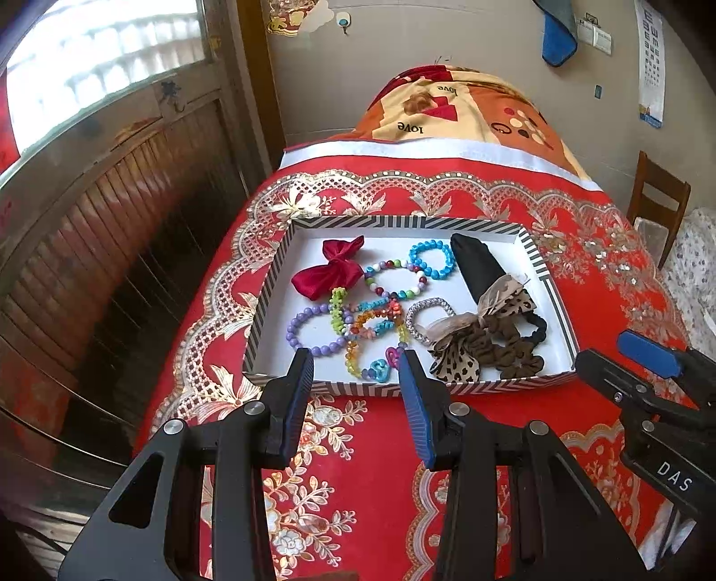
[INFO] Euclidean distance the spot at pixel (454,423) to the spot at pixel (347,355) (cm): 19.1
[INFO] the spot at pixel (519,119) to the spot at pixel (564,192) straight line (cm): 23.7
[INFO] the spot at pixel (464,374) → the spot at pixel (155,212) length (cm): 50.9
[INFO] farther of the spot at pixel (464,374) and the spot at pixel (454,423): spot at pixel (464,374)
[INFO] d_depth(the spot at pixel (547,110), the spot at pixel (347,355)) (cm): 27.9
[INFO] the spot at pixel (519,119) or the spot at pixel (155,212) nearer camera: spot at pixel (155,212)
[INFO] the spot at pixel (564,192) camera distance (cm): 39.8
